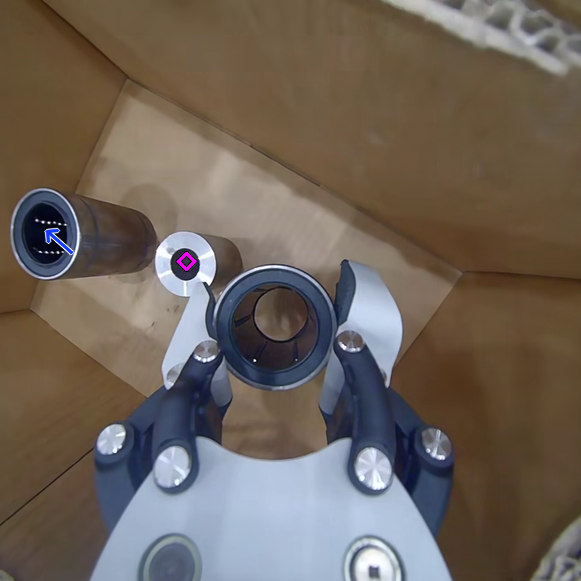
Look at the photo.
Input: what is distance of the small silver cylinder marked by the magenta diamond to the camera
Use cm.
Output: 15.9 centimetres
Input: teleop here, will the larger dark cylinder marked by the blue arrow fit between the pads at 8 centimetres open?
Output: yes
